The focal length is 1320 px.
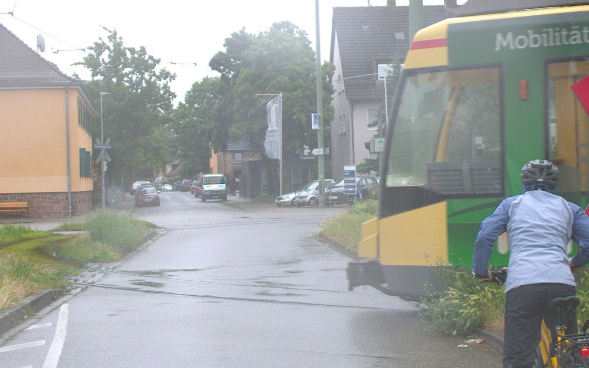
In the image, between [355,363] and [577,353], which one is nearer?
[577,353]

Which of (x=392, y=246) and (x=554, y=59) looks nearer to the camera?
(x=554, y=59)

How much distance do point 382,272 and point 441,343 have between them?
4.98 feet

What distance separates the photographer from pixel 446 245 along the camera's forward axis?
12.8 m

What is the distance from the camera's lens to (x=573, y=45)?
479 inches

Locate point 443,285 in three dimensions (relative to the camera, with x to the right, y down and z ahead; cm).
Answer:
(146, 99, 1286)

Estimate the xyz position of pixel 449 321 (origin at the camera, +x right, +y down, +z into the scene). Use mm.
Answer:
(1419, 1245, 12031)

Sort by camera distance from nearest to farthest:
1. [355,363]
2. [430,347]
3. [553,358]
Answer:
[553,358]
[355,363]
[430,347]

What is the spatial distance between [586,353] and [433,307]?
6229 mm

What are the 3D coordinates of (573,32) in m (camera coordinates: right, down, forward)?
(2.56, -1.39, 12.14)

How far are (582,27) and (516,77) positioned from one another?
0.76 meters

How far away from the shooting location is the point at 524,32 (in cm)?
1237

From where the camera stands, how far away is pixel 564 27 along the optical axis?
1219cm

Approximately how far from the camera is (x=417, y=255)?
1305 cm

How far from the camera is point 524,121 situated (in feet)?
40.6

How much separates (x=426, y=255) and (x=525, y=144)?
1485mm

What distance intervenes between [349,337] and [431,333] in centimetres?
75

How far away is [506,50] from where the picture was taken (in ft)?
40.9

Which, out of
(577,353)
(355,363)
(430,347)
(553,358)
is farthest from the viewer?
(430,347)

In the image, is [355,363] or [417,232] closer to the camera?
[355,363]

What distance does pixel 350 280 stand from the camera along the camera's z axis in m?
14.2

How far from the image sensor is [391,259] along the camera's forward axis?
13.3 metres

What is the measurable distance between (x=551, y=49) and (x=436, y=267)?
2377 millimetres
